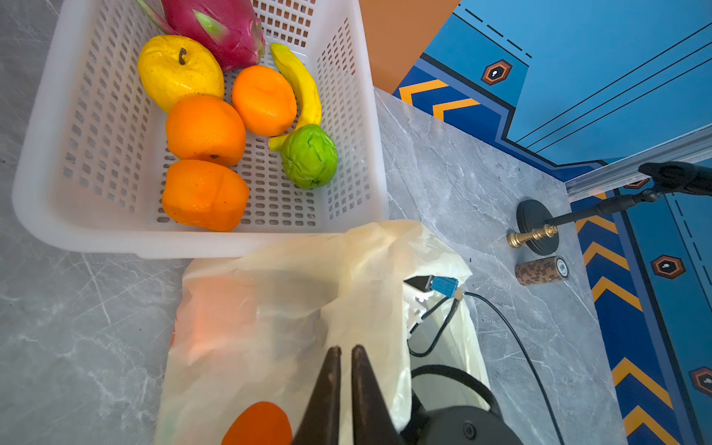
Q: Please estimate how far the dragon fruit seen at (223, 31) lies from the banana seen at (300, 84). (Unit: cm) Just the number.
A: 10
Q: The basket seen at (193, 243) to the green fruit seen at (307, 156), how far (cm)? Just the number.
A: 14
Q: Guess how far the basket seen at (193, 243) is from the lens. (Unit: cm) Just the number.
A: 18
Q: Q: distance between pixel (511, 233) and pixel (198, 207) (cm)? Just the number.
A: 53
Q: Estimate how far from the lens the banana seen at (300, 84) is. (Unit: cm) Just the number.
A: 34
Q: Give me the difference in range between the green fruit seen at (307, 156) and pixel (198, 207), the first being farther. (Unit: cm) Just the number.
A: 6
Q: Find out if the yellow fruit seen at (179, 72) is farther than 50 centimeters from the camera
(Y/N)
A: N
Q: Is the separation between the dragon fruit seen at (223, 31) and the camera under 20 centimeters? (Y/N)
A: N
